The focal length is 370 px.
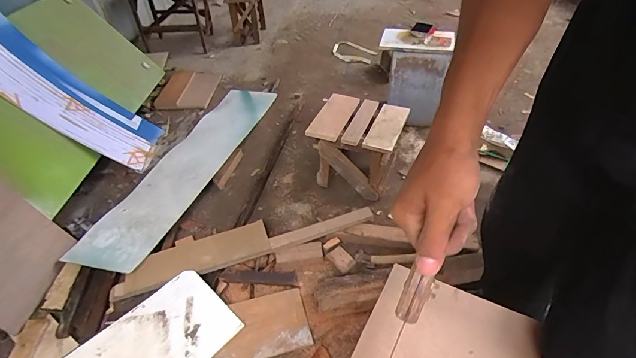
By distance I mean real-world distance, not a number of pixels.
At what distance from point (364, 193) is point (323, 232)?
0.256 m

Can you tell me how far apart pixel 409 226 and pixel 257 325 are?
807mm

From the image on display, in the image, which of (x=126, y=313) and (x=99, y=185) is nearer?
(x=126, y=313)

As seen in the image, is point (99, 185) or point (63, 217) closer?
point (63, 217)

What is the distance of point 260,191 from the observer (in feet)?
4.637

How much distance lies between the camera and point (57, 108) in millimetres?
1362

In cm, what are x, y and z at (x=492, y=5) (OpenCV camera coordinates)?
(16.2, -16.1, 34.2)

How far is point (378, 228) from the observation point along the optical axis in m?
1.226

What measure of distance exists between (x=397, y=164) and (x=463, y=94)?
1225 millimetres

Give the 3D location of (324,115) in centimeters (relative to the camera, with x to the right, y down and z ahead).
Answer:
(2.3, -23.1, 134.7)

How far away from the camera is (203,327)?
97.8 cm

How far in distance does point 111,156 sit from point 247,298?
85.4cm

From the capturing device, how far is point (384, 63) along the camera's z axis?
2.279 meters

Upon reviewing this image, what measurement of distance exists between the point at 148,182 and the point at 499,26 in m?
1.374

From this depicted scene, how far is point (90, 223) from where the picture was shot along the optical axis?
1.304 metres

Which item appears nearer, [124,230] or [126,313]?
[126,313]

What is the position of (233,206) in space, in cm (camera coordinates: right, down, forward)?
(-31.2, 10.0, 135.8)

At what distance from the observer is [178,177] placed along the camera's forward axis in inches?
56.01

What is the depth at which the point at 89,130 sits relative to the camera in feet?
4.675

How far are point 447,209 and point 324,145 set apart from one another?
104.5 centimetres

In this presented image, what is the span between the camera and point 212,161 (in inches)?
59.47

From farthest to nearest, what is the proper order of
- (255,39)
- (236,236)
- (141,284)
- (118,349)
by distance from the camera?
(255,39), (236,236), (141,284), (118,349)

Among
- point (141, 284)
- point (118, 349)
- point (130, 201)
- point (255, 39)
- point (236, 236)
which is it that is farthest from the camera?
point (255, 39)
